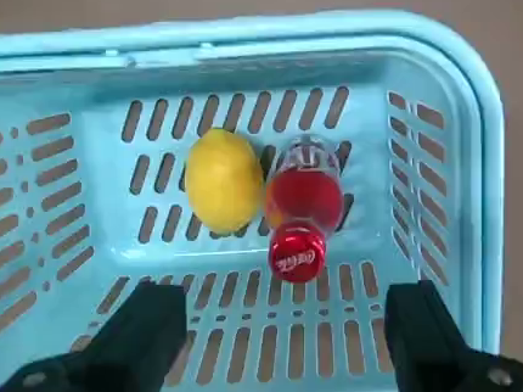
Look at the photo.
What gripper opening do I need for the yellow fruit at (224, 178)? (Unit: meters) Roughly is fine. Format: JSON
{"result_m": 0.06}
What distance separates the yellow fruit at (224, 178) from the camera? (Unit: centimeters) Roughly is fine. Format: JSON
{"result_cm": 35}
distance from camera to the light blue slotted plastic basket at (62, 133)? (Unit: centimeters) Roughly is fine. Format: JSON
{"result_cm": 37}
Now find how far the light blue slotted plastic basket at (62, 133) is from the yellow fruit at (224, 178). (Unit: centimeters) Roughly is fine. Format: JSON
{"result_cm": 14}
